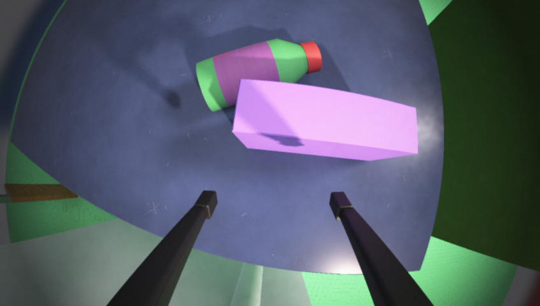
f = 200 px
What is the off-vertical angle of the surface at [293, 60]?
~50 deg
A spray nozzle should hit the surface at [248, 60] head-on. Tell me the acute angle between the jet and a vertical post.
~5 deg
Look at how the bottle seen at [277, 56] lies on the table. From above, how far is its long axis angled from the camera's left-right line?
~18 deg
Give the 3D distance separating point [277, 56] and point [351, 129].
~8 centimeters
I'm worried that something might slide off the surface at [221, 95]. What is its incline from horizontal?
~59 deg
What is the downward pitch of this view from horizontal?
~84 deg
